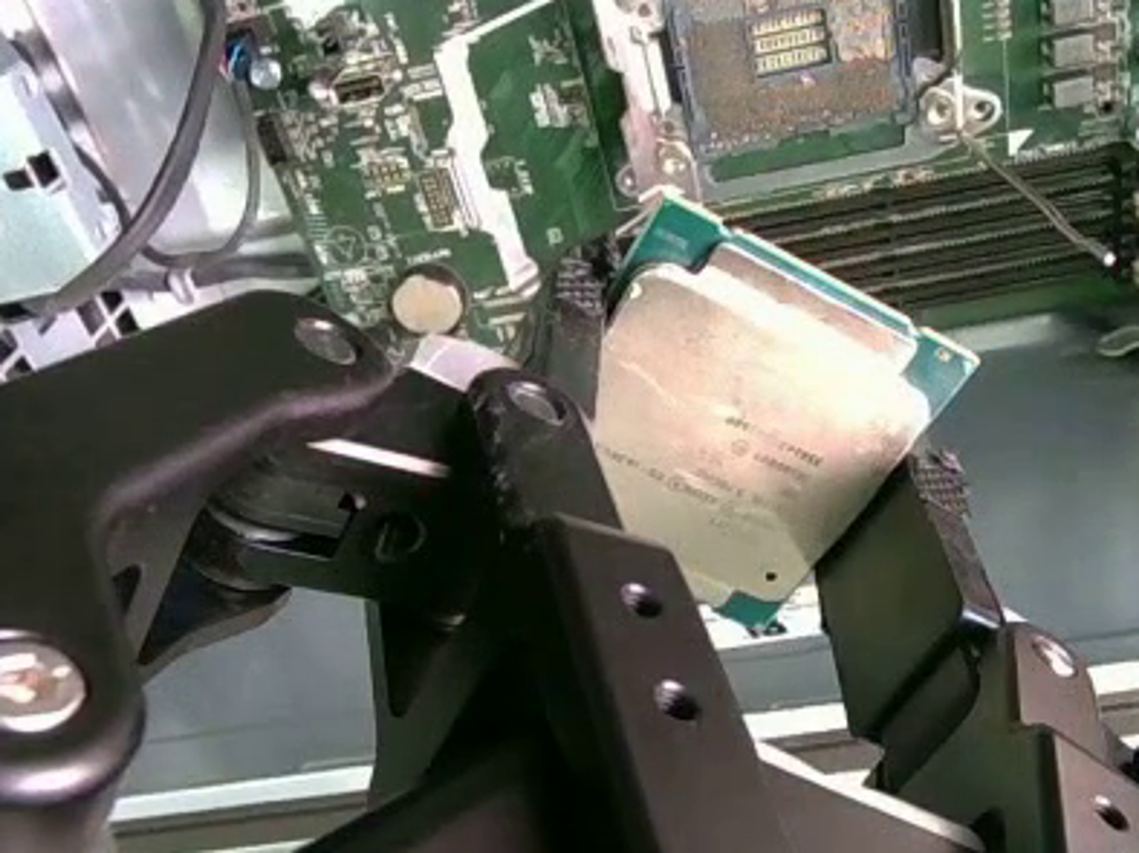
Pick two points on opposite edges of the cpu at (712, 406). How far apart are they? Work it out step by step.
Physical size ≈ 4.1 cm
Endpoints: (601, 344), (871, 495)
Size in the image = √((871 - 601)² + (495 - 344)²) = 309 px
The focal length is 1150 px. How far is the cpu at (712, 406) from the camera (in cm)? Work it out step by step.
Distance = focal length · physical size / size in the image = 1150 · 4.1 / 309 = 15.3 cm
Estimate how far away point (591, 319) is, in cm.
13.6
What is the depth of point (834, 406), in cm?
14.4
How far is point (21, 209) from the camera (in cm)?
23.4
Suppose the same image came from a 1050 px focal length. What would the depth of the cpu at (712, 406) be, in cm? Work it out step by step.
Distance = focal length · physical size / size in the image = 1050 · 4.1 / 309 = 13.9 cm
